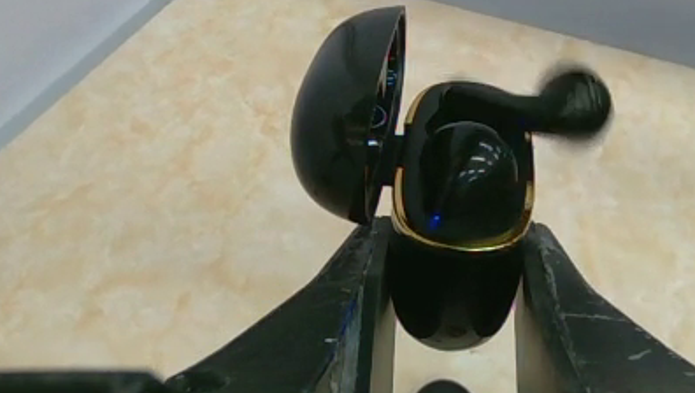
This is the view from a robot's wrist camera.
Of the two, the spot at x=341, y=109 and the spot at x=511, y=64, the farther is the spot at x=511, y=64.
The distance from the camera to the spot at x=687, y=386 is 7.1 centimeters.
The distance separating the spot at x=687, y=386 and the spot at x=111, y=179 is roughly 57.8 centimeters.
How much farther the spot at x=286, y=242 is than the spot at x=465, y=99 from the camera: 43.4 centimeters.
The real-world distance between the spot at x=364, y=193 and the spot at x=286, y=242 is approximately 45.1 centimeters.
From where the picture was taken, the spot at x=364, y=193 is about 11.3 centimeters away.
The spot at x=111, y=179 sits 60.8 centimeters from the camera.
